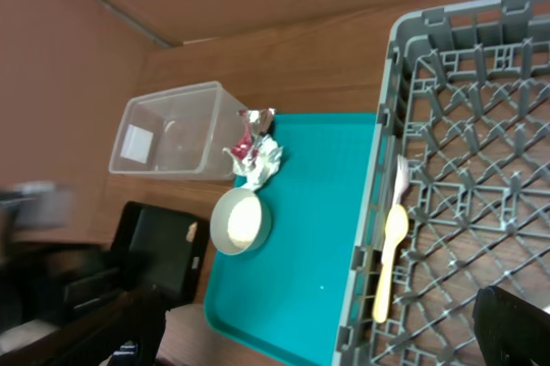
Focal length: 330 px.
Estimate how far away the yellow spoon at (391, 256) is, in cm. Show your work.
Actual span ≈ 15.4 cm
Opposite edges: (382, 321), (400, 204)
Apparent span = √((400 − 382)² + (321 − 204)²) = 118 px
Depth = focal length × actual span ÷ apparent span = 330 × 15.4 ÷ 118 = 43.1 cm
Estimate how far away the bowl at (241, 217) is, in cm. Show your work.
Actual span ≈ 11.7 cm
Opposite edges: (240, 188), (240, 252)
Apparent span = 252 − 188 = 64 px
Depth = focal length × actual span ÷ apparent span = 330 × 11.7 ÷ 64 = 60.3 cm
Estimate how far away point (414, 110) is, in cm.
51.2
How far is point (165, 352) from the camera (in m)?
0.648
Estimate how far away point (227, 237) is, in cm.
61.6
